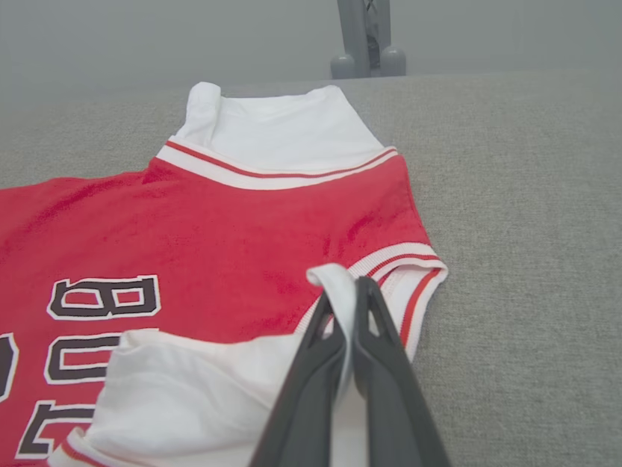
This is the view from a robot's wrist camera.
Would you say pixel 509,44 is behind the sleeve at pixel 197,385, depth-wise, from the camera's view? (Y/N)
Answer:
Y
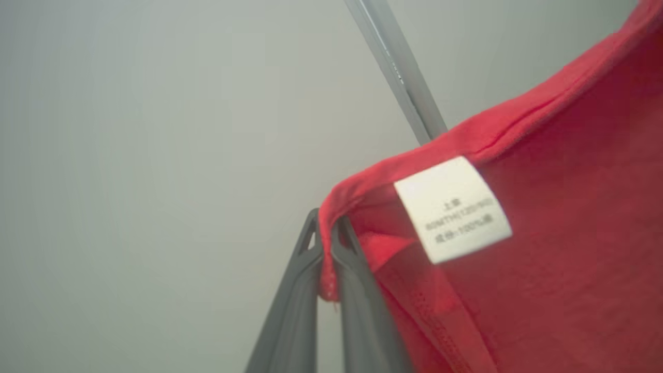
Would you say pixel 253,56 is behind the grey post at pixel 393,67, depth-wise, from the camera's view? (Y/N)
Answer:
N
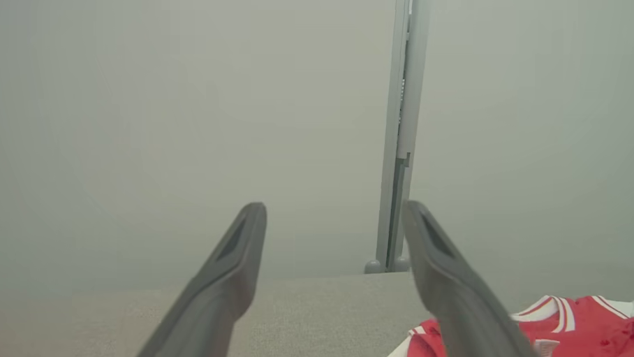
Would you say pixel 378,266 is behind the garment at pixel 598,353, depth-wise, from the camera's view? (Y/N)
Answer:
Y
